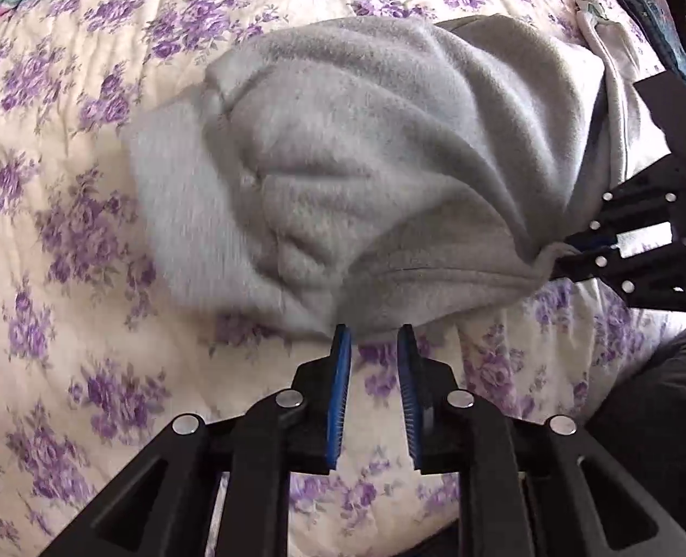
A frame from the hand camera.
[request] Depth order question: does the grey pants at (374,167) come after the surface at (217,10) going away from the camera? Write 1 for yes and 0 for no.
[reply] 0
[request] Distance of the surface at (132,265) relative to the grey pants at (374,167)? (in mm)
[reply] I get 135 mm.
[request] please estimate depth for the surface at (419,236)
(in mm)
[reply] 143 mm from the camera.
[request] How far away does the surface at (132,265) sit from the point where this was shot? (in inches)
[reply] Estimated at 6.1 in.
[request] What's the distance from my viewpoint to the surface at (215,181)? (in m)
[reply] Close to 0.111 m.
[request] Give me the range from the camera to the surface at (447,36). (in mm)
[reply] 144 mm.
